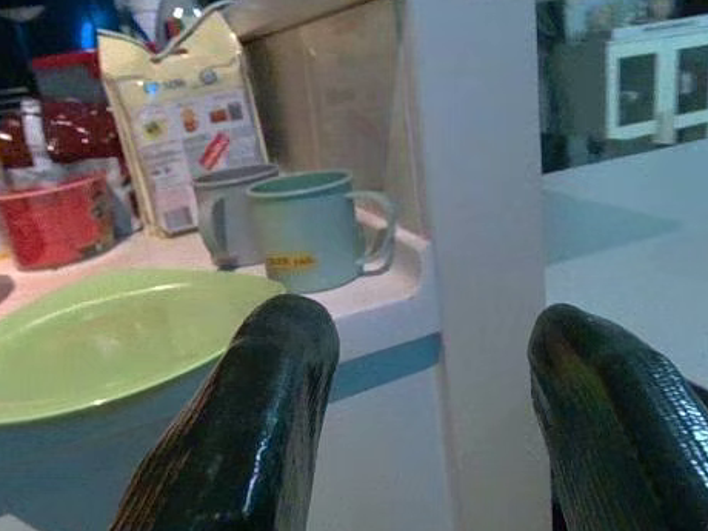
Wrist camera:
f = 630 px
(1) What's the depth to the spot at pixel (174, 125) in mm? No need to be exact. Leave out the unit.
Solution: 613
(2) Length of the straight line joining the spot at pixel (174, 125) and the teal mug at (308, 227) in mm? No need to be exact. Leave out the unit.
Solution: 263
(3) What's the camera's distance to the spot at pixel (494, 142) in mm? No need to be exact. Leave out the unit.
Solution: 392
(4) How far away from the viewer does the teal mug at (308, 227) sit in mm? No need to be exact. Leave out the unit.
Solution: 422
(5) How far would I have to move to get from the spot at pixel (480, 485) to the spot at pixel (494, 142) in a straight line in mm? No need to be exact. Leave out the unit.
Solution: 253
(6) Which object lies further away from the lens, the spot at pixel (300, 45) or the spot at pixel (419, 391)?
Solution: spot at pixel (300, 45)
(7) I'd like the distance from the camera to the spot at pixel (480, 485). (Unit: mm) No need to be exact. Leave out the unit.
Solution: 463
(8) Camera distance of the spot at pixel (310, 63) in mm? No need to be exact. Leave out the unit.
Solution: 562
